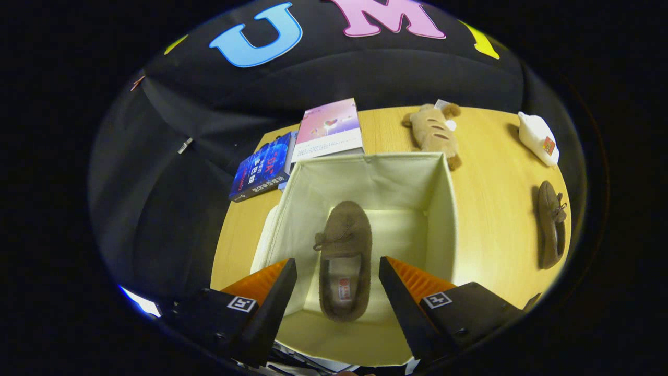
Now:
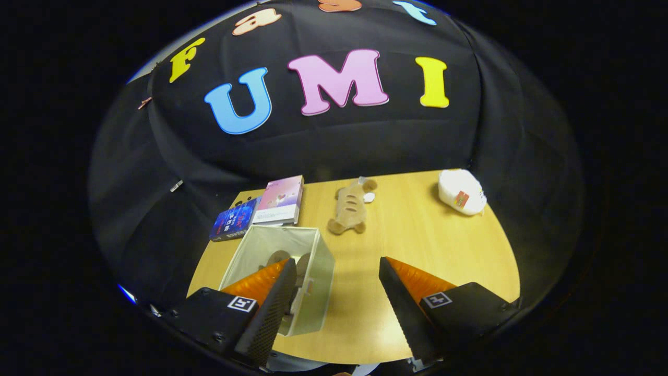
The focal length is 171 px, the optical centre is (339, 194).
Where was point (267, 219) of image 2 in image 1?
[317, 153]
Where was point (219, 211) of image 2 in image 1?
[240, 161]
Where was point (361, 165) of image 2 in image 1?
[424, 93]
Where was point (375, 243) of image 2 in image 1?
[473, 183]
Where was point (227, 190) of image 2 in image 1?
[248, 138]
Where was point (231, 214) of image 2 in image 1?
[256, 159]
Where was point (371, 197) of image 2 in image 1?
[453, 126]
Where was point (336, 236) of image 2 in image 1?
hidden
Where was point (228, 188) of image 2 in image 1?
[249, 135]
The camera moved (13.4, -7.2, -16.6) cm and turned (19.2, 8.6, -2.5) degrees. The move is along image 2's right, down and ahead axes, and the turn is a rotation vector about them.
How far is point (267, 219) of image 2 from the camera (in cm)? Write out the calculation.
In image 1: (317, 153)
Lens distortion: too large to triangulate
Depth ≈ 51.4 cm
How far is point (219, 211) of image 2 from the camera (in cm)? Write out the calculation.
In image 1: (240, 161)
Lens distortion: too large to triangulate
Depth ≈ 94.6 cm
